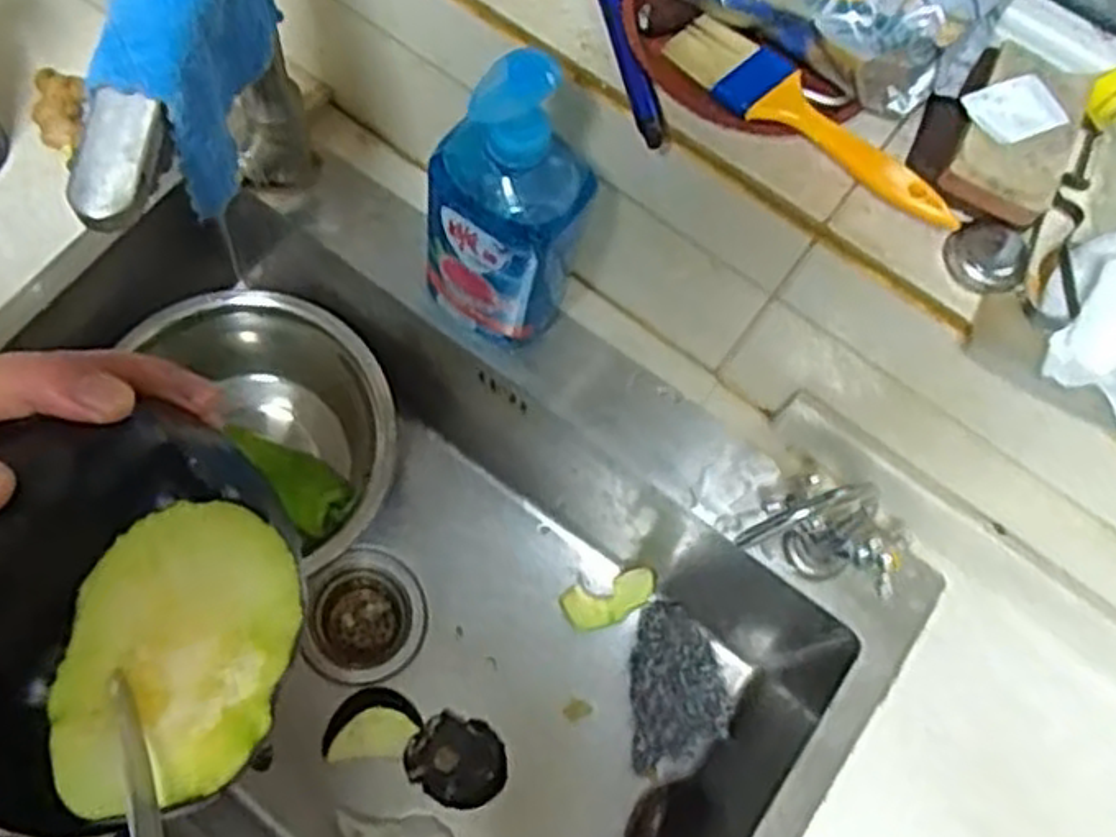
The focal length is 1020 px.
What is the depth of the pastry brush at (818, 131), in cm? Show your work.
Edge pixels: (635, 6), (959, 226)
Real size across the view ≈ 21.7 cm
Size in pixels = √((959 - 635)² + (226 - 6)²) = 392 px
Distance = focal length × real size / size in pixels = 1020 × 21.7 / 392 = 56.5 cm
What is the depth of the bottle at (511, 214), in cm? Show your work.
Edge pixels: (550, 57), (463, 331)
Real size across the view ≈ 18.1 cm
Size in pixels = √((550 - 463)² + (331 - 57)²) = 287 px
Distance = focal length × real size / size in pixels = 1020 × 18.1 / 287 = 64.3 cm
